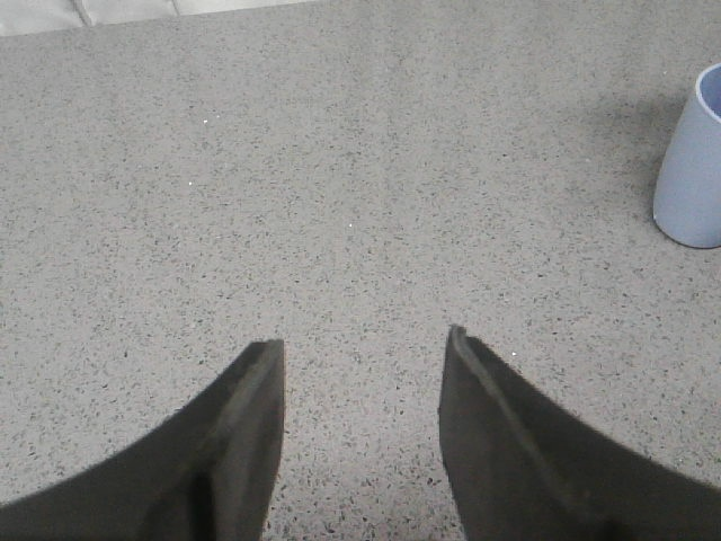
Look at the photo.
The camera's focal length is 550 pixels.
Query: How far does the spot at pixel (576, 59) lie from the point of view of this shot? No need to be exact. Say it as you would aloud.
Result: Five hundred twenty-three millimetres
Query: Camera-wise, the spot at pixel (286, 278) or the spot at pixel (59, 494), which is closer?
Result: The spot at pixel (59, 494)
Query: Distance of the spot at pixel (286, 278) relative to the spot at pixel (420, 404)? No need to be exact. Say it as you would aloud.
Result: One hundred twenty-four millimetres
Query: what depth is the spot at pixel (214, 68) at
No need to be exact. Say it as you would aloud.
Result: Five hundred thirty-four millimetres
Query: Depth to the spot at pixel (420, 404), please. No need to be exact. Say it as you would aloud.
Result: Three hundred twenty-one millimetres
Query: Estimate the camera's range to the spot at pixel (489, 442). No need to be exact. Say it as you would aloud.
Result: Ninety millimetres
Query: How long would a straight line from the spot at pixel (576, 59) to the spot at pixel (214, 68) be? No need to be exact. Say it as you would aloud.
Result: Three hundred forty-three millimetres
